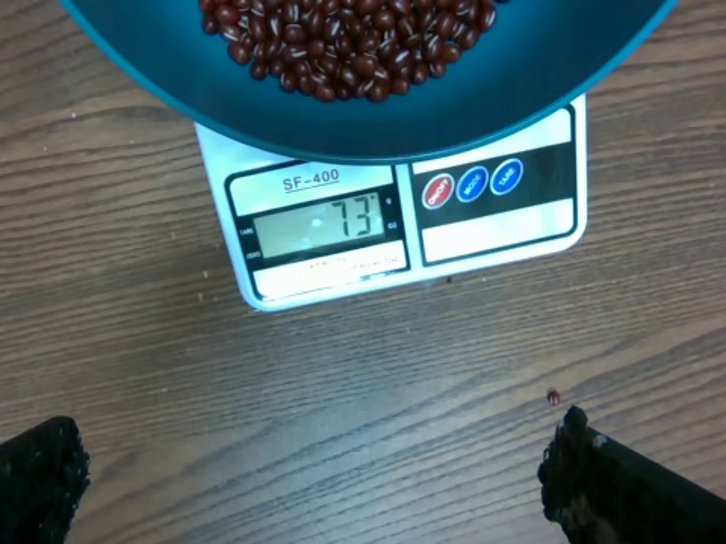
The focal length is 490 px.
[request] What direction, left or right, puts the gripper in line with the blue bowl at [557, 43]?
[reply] Right.
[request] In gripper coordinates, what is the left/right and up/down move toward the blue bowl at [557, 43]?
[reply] 0.067 m right, 0.070 m up.
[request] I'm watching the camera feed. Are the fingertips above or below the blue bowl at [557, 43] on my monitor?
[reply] Below.
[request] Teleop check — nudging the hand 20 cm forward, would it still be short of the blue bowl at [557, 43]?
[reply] Nope.
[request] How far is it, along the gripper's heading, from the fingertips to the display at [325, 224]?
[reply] 0.123 m.
